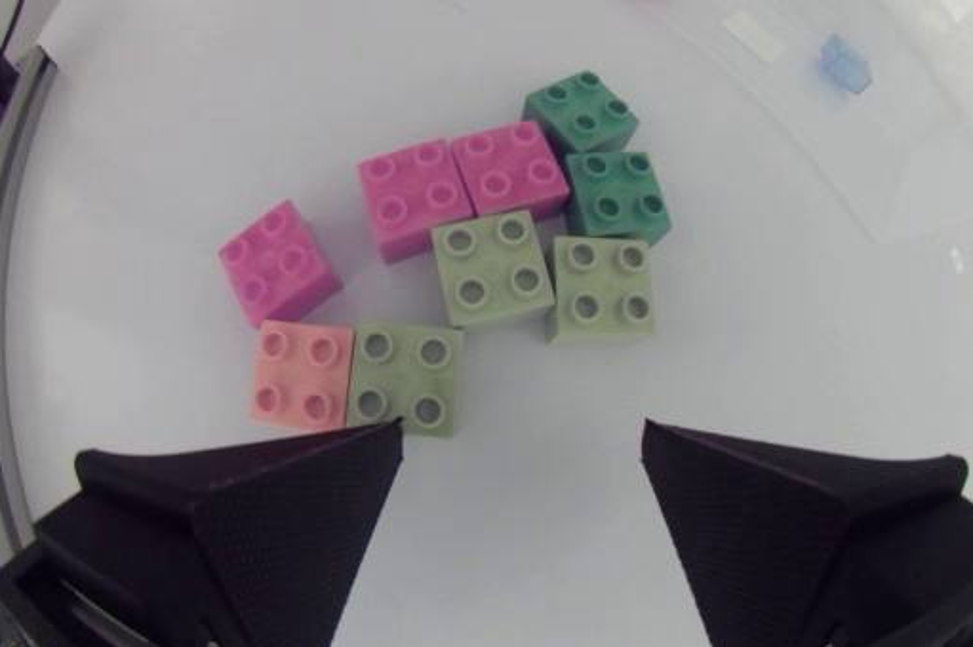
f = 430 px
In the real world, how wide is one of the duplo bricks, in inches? 1.2
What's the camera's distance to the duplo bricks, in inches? 5.0
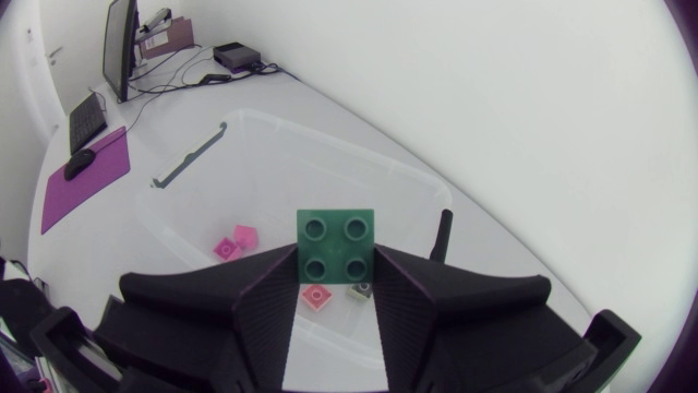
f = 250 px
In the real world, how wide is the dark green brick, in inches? 1.2
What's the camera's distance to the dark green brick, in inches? 3.8
